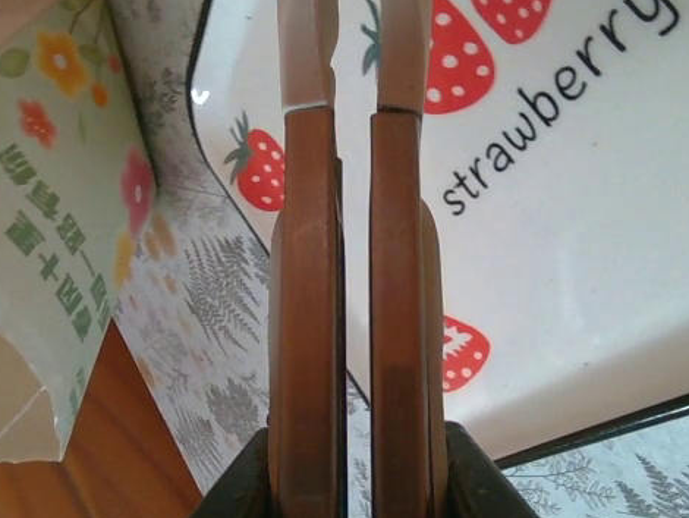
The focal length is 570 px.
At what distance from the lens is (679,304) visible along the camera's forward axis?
179 millimetres

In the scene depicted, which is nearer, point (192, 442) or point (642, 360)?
point (642, 360)

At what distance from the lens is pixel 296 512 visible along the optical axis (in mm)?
68

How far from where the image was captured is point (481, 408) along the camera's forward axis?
0.872ft

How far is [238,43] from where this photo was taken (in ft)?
0.980

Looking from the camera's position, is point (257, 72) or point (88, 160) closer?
point (257, 72)

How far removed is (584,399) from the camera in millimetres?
219

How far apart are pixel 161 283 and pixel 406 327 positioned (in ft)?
1.659

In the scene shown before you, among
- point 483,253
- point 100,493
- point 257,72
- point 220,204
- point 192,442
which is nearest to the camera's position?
point 483,253

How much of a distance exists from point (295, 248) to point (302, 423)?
2.3 centimetres

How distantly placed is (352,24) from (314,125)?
0.568ft

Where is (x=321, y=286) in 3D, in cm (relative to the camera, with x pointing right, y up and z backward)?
(-0.3, -0.4, -7.7)

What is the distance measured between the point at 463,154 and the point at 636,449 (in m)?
0.130

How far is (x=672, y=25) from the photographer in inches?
5.98

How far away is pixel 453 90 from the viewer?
212 millimetres

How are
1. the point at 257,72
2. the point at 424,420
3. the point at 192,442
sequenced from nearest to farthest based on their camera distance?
the point at 424,420
the point at 257,72
the point at 192,442

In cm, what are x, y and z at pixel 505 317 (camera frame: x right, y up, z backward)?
(6.6, -2.4, -23.5)

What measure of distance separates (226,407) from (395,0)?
51.0 centimetres

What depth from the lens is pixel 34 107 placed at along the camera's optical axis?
308 mm

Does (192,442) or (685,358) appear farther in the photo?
(192,442)

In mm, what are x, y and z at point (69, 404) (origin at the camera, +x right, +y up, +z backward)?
(-149, -79, -307)

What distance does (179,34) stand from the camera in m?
0.351

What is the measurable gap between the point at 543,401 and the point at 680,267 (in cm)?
8.6
